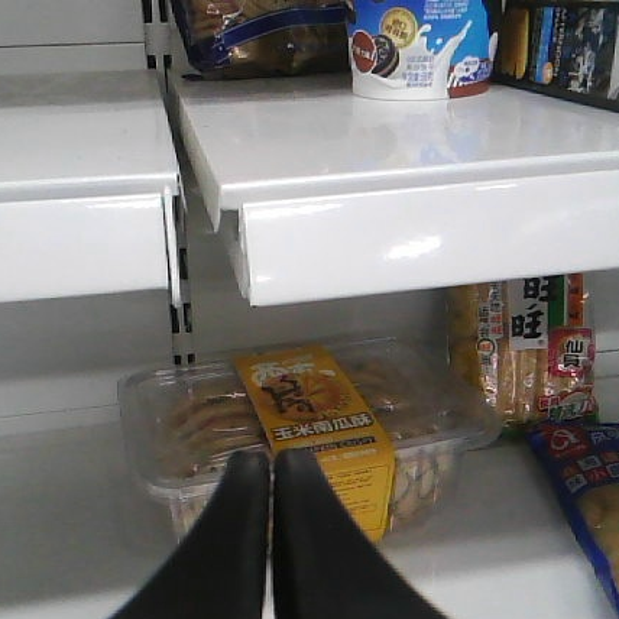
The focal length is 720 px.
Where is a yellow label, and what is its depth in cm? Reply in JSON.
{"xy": [310, 408], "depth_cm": 47.2}
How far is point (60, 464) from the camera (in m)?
0.583
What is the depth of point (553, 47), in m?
0.314
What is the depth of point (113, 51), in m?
0.519
